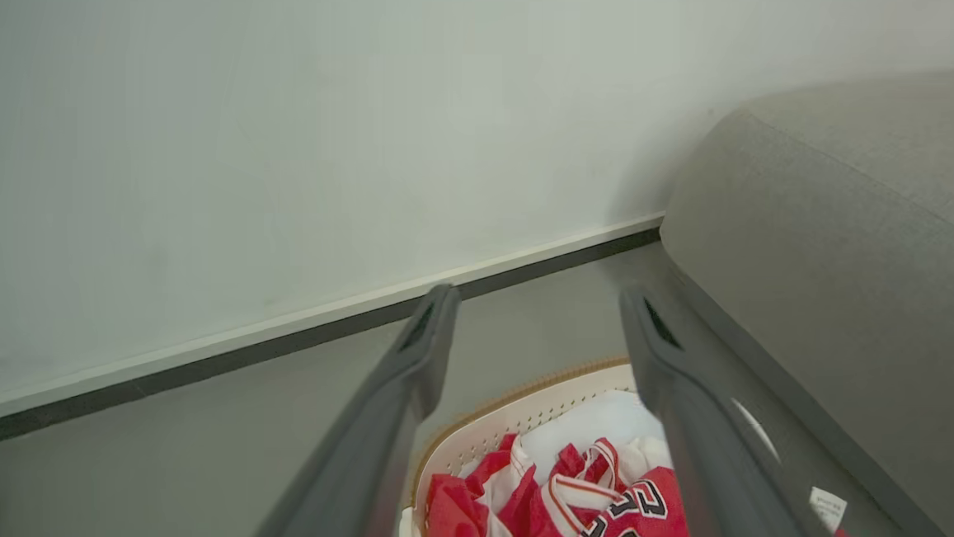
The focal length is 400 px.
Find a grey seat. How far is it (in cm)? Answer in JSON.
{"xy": [859, 230], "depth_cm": 36.9}
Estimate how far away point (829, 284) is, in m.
0.394
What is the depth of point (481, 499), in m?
0.355
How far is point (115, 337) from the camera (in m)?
0.437
